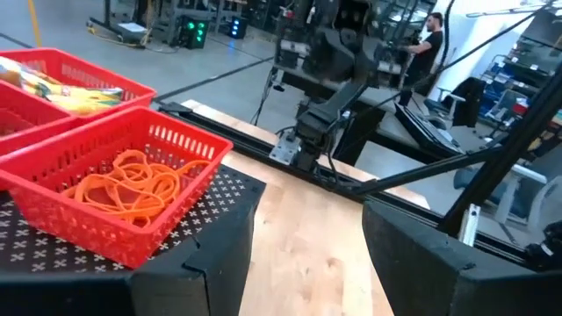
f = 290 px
> Distance of the spot at (56, 50) from the lens, in inches? Reply in plain English.
Depth: 13.8 inches.
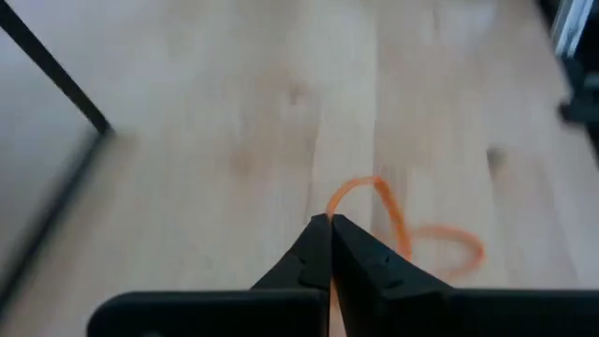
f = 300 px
> Distance of the spot at (48, 257) from the lens, in inches? Reply in plain English.
Depth: 7.7 inches.
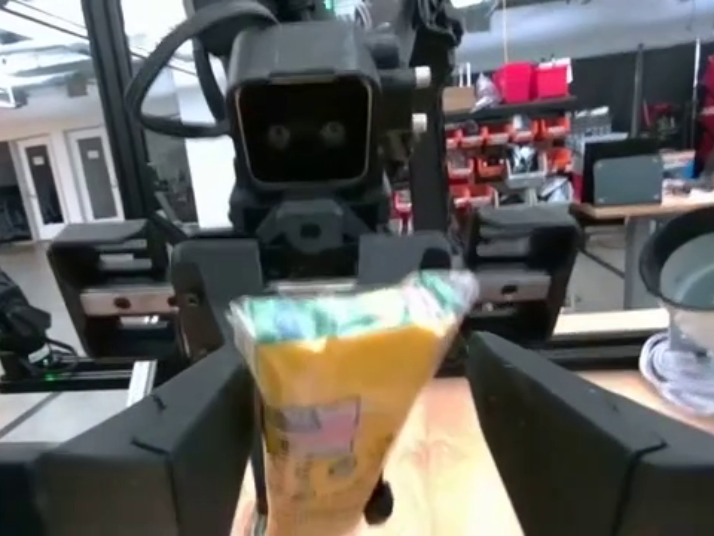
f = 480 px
> Distance of the spot at (76, 134) from the lens, in inches? Reply in plain English.
Depth: 179.2 inches.
